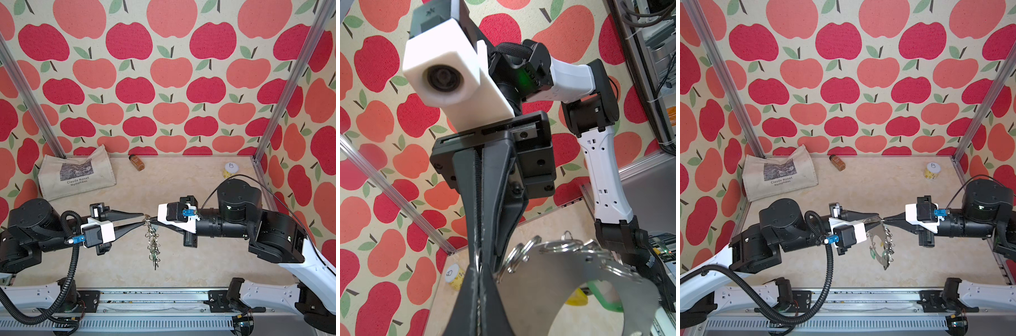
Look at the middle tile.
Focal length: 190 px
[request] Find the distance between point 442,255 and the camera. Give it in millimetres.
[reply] Approximately 973 mm.
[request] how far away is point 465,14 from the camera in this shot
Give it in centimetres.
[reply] Its depth is about 9.3 cm.
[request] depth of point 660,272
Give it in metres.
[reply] I'd say 0.477 m.
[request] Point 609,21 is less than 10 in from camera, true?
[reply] nope
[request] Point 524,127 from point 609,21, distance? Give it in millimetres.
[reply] The distance is about 594 mm.
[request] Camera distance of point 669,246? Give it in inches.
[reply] I'd say 20.1 in.
